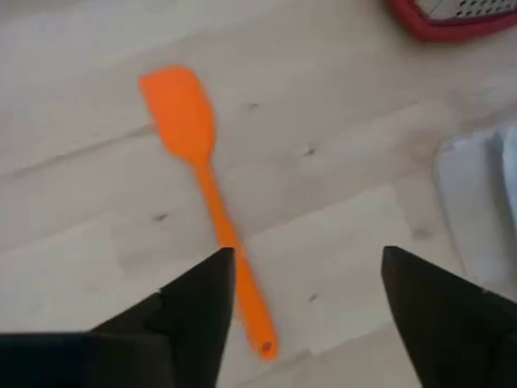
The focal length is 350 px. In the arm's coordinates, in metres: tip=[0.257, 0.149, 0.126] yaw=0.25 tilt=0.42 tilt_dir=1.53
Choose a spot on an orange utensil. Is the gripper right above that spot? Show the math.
Orange utensil: at (179, 107)
Spot straight below the gripper: (265, 236)
Error right in the picture ≈ -0.058 m
Error up in the picture ≈ 0.086 m
Picture right, in the arm's axes = (cos(yaw), sin(yaw)) = (cos(0.25), sin(0.25)) = (0.969, 0.247)
Picture up, in the arm's axes = (-sin(yaw), cos(yaw)) = (-0.247, 0.969)
Move = error right * picture right + error up * picture up = -0.058 * (0.969, 0.247) + 0.086 * (-0.247, 0.969) = (-0.077, 0.069) m
New position = tip + move = (0.257, 0.149) + (-0.077, 0.069) = (0.180, 0.218) m
Length of the move = sqrt((-0.077)^2 + 0.069^2) = 0.103 m
Lined up (within 0.02 m)? 0.103 >= 0.02, so no
